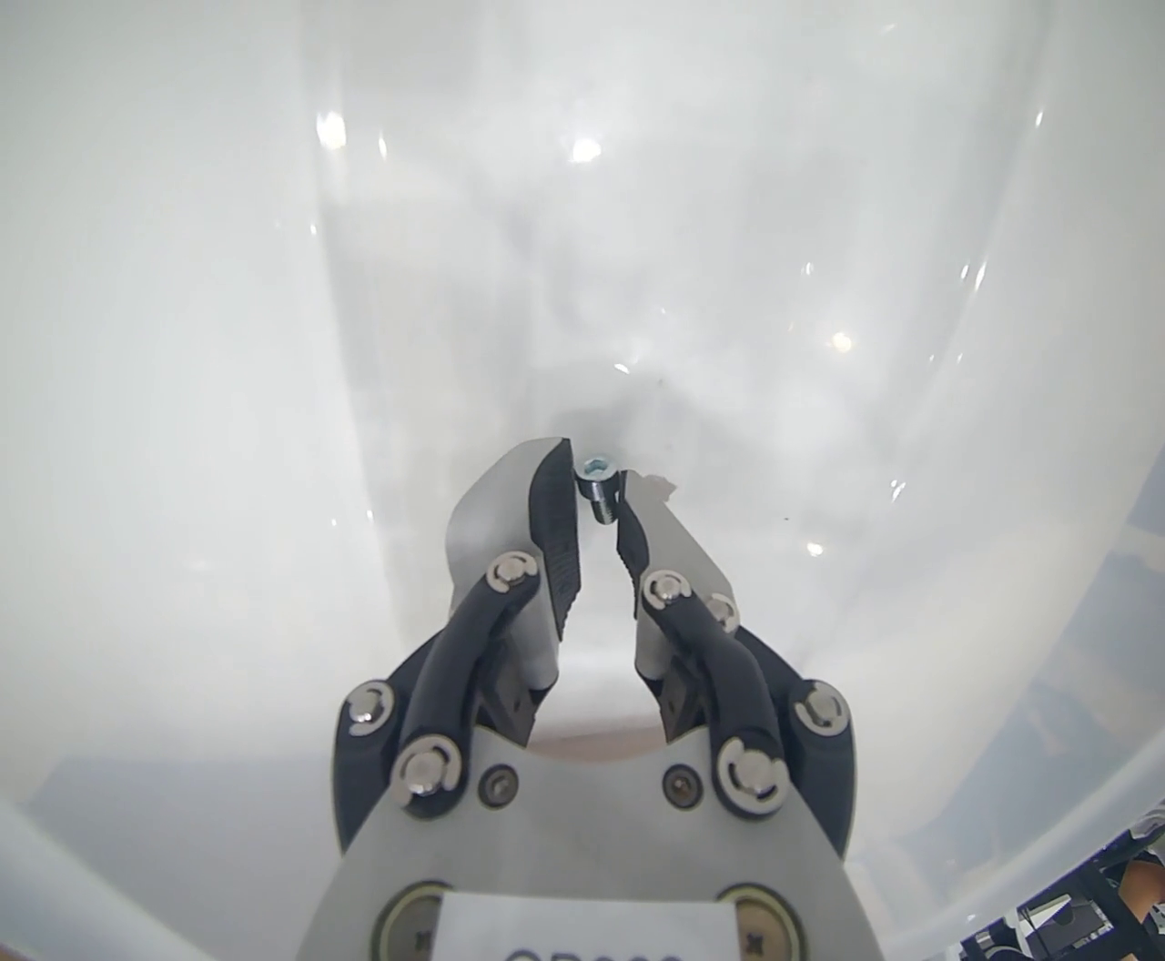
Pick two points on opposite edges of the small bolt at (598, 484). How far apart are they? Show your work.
Actual span ≈ 2.0 cm
Edges: (597, 457), (601, 523)
Span in the image = √((601 − 597)² + (523 − 457)²) = 66 px
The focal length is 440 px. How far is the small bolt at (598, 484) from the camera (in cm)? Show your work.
Distance from the camera = focal length × actual span / span in the image = 440 × 2.0 / 66 = 13.3 cm
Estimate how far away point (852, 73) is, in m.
0.09
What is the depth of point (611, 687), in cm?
18.1
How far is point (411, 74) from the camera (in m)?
0.08
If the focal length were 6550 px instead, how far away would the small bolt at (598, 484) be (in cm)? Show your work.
Distance from the camera = focal length × actual span / span in the image = 6550 × 2.0 / 66 = 198.5 cm
